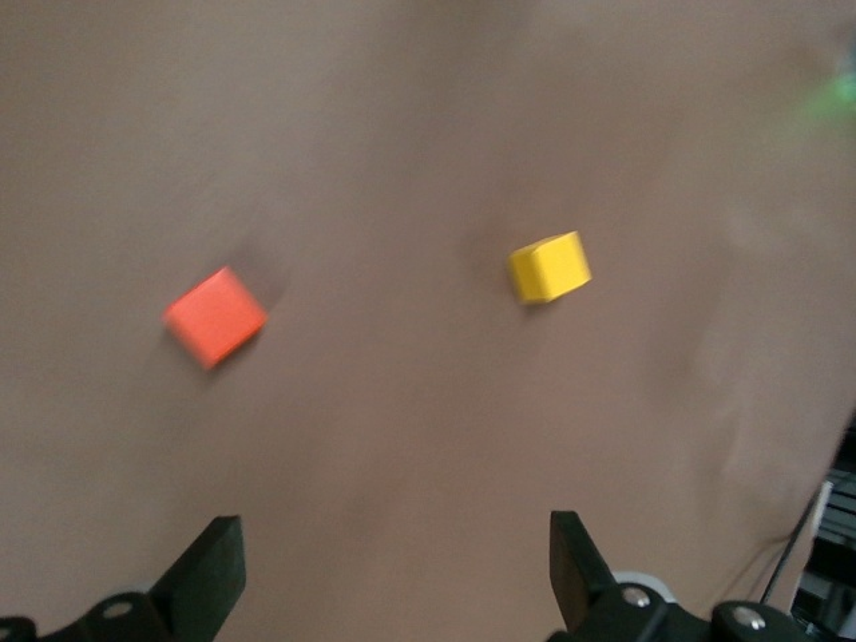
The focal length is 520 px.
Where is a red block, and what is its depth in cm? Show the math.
Location: (218, 314)
Endpoints: (192, 289), (238, 346)
Apparent size = sqrt((238 - 192)^2 + (346 - 289)^2) = 73 px
Physical size ≈ 5.1 cm
Distance from the camera = focal length * physical size / apparent size = 520 * 5.1 / 73 = 36.3 cm
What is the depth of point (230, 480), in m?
0.42
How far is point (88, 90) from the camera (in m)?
0.38
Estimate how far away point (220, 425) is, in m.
0.41
